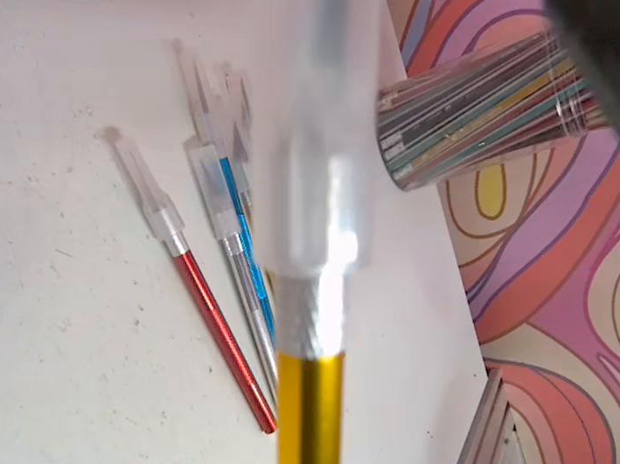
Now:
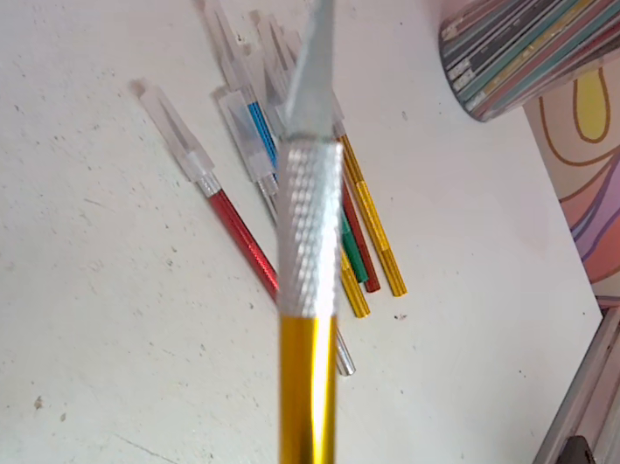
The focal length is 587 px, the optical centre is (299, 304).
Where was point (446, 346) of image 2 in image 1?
[372, 409]
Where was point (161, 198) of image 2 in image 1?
[131, 252]
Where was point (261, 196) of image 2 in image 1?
[225, 255]
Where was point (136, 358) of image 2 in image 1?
[99, 428]
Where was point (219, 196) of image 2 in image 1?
[185, 255]
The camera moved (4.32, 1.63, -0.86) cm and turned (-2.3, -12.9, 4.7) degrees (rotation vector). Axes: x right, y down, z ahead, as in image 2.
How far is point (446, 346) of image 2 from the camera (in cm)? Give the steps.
Same point in image 1: (372, 409)
Lens distortion: small, but non-square pixels can throw off triangulation
Depth by eye ≈ 37.5 cm
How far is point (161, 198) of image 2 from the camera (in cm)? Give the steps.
Same point in image 1: (131, 252)
Lens distortion: small, but non-square pixels can throw off triangulation
Depth by eye ≈ 24.7 cm
